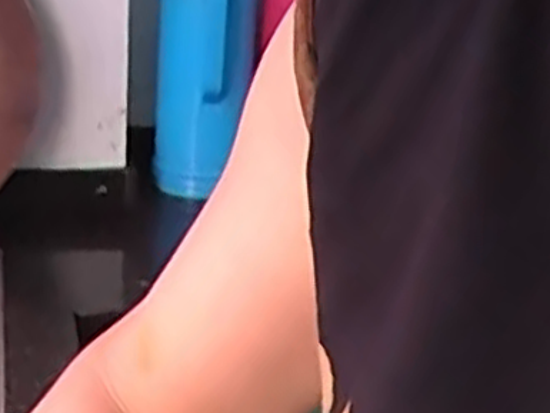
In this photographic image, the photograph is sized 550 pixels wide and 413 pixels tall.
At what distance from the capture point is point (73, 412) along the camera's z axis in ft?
1.288

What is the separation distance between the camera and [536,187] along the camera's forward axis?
21.5 cm

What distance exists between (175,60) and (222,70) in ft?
0.206

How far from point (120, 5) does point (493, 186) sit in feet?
2.987

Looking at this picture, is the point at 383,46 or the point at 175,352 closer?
the point at 383,46

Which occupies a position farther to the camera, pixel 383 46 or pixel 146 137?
pixel 146 137

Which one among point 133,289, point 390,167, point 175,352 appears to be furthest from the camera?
point 133,289

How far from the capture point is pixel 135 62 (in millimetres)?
1126

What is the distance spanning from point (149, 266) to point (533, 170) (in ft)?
3.512

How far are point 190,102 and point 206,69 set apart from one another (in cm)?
5.9

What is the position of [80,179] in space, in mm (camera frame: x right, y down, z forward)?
(-216, -30, 1068)

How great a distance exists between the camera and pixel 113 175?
1.128 metres

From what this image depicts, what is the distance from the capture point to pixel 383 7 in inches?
10.32

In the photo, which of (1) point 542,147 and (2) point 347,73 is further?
(2) point 347,73

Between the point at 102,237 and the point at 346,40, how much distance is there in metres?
0.899

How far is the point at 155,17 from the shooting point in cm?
114.9

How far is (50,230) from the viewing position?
1.035 meters

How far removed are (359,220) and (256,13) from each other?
985 millimetres

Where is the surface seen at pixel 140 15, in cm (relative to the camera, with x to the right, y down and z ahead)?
(-15.7, -22.3, 111.9)

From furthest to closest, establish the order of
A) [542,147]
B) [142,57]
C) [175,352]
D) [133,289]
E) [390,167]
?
[133,289] → [142,57] → [175,352] → [390,167] → [542,147]

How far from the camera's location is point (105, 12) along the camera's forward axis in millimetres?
1060

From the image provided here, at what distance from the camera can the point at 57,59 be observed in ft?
3.390

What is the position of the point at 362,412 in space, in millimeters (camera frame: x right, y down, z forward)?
(22, 51, 242)
